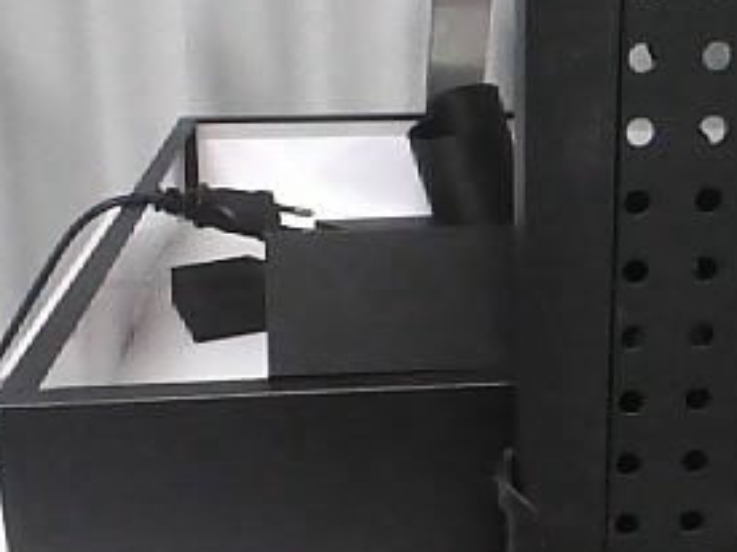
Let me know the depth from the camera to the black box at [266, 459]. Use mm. Depth: 343 millimetres.
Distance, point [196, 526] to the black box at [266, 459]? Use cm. Close to 2.7 centimetres.
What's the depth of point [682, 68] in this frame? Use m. Approximately 0.284 metres.
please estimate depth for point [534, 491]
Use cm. 31.2 centimetres, roughly.
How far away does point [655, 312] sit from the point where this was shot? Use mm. Around 299 millimetres.
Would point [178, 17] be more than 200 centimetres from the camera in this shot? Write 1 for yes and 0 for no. 0
